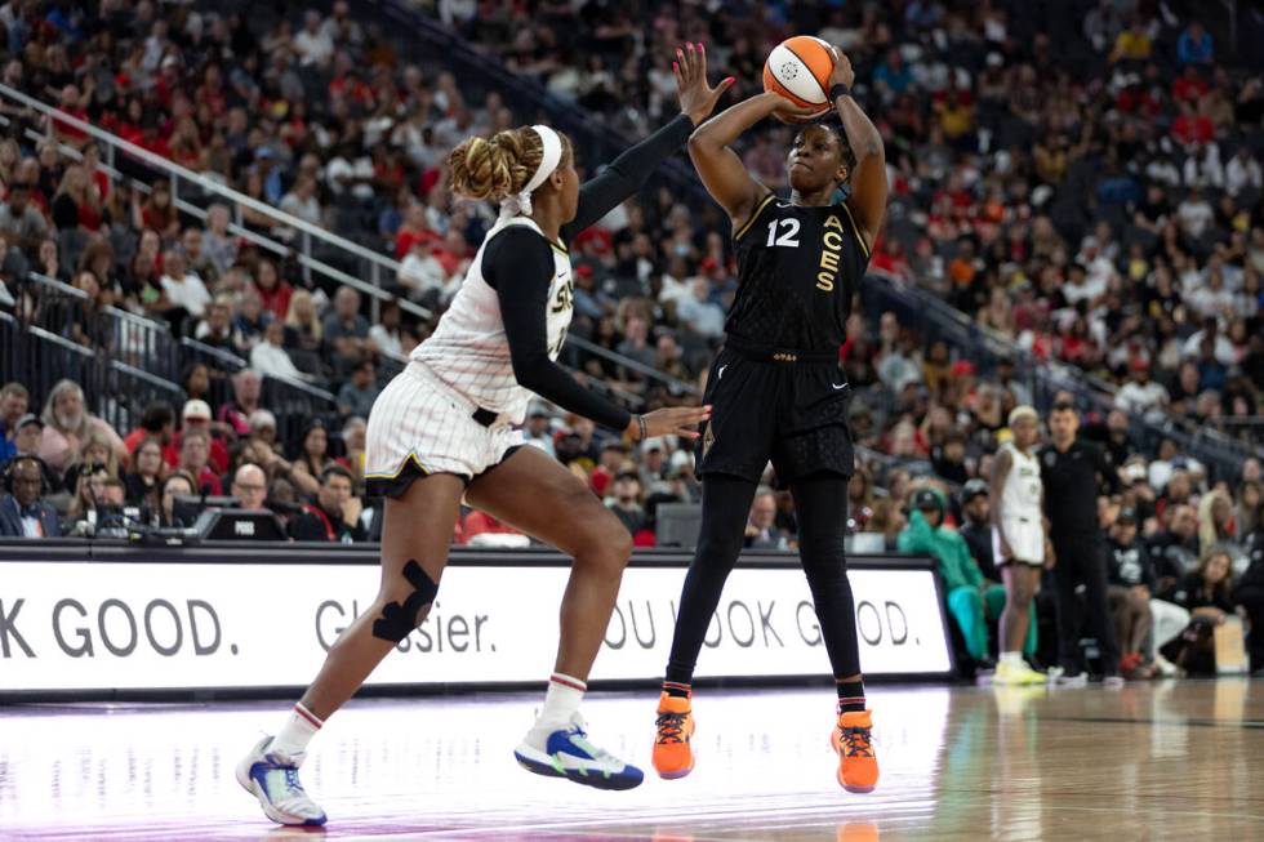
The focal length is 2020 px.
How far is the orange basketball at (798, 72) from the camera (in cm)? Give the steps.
Opposite edges: (801, 35), (802, 120)
Actual size ~ 30.3 cm
Size in pixels = sqrt((802 - 801)**2 + (120 - 35)**2) = 85 px
Distance from the camera = focal length * actual size / size in pixels = 2020 * 30.3 / 85 = 720.1 cm
